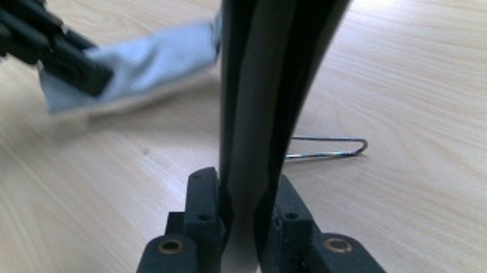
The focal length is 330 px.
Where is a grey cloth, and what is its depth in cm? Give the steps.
Location: (151, 60)
Edges: (126, 42), (140, 96)
Size in pixels = √((140 − 126)² + (96 − 42)²) = 56 px
Real size ≈ 3.6 cm
Distance from the camera = focal length × real size ÷ size in pixels = 330 × 3.6 ÷ 56 = 21.2 cm
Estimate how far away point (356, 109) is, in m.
0.21
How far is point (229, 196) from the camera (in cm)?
7.4
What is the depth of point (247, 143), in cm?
6.2
